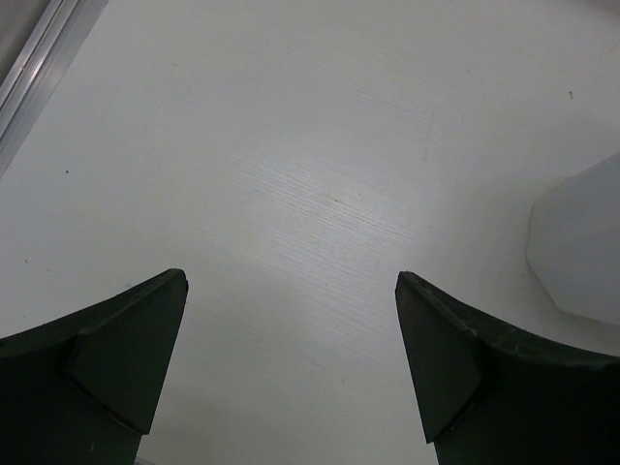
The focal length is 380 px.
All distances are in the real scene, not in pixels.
Pixel <519, 332> and pixel <240, 304> are 30.5 cm apart.
Of the two, pixel <292, 220> and pixel <68, 390>, the one nearest the camera is pixel <68, 390>.
The 3D distance between pixel <164, 28> and pixel <68, 390> comes to 41.6 cm.
From where the picture was taken, pixel <240, 304> is about 36.6 cm away.
The distance between the lens and pixel <519, 332> is 8.5 cm.
Judging by eye, pixel <164, 28> is 39.5 cm from the camera.
The distance of pixel <574, 207> from pixel <123, 287> is about 42.3 cm.
